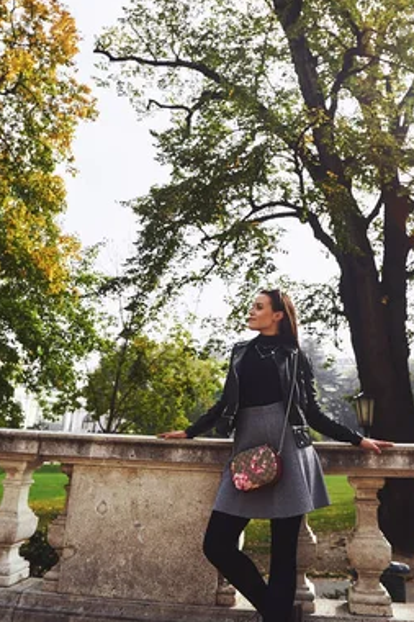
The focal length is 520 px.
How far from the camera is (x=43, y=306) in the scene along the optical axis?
16990 millimetres

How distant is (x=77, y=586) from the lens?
3.63 meters

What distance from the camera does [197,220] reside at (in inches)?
447

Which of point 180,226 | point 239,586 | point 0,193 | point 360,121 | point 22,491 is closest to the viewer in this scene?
point 239,586

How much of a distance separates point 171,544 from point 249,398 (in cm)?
111

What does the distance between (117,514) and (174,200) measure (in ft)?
27.7

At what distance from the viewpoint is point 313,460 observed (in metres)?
3.10

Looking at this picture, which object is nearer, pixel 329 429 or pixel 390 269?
pixel 329 429

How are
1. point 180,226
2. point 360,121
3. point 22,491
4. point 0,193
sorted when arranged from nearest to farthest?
point 22,491 < point 360,121 < point 180,226 < point 0,193

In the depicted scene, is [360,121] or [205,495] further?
[360,121]

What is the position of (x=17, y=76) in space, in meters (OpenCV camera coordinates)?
(-5.03, -6.26, 13.77)

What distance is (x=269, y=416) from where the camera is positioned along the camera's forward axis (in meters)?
3.07

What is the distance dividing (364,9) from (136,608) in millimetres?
10341

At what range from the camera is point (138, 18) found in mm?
13751

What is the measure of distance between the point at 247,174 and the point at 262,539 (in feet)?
31.1

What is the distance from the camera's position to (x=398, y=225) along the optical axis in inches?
482

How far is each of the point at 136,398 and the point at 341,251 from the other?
616 inches

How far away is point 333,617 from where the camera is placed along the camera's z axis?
323 cm

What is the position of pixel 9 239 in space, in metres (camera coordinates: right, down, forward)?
(-5.25, -1.95, 14.36)

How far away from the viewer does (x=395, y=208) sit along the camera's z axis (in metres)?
12.0

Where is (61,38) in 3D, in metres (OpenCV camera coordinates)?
(-3.89, -7.29, 13.63)

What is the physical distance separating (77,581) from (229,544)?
3.98ft

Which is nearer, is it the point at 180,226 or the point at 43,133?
the point at 180,226
